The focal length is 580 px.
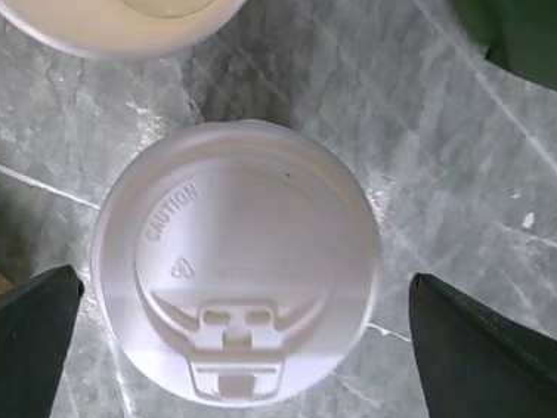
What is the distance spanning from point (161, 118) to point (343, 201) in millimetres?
136

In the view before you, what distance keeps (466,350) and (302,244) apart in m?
0.063

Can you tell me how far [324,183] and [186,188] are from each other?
0.123 feet

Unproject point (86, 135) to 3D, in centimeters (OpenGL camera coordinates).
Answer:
(-9.0, 3.5, -27.0)

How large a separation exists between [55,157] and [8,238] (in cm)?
4.9

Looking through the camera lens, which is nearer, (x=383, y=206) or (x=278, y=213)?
(x=278, y=213)

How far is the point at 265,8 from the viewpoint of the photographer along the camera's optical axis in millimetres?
258

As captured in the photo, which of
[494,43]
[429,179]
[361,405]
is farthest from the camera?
[361,405]

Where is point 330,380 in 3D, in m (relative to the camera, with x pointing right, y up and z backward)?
(0.028, -0.093, -0.315)

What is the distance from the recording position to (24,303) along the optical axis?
11.6 cm

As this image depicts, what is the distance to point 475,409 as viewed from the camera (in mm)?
104

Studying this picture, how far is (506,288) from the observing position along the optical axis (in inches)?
11.97

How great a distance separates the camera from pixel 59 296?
13.5 centimetres

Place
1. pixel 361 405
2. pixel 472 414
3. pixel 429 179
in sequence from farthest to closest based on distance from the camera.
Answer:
pixel 361 405
pixel 429 179
pixel 472 414

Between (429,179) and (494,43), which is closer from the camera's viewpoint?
(494,43)

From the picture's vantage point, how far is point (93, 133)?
270 millimetres

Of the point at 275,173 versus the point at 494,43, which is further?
the point at 494,43

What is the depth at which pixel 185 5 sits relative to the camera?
0.839ft

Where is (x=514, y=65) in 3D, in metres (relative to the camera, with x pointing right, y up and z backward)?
(0.103, 0.062, -0.253)

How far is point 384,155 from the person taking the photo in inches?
11.03

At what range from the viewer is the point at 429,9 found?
26.2cm

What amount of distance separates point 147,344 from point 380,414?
200mm

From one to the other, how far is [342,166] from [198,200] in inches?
1.64
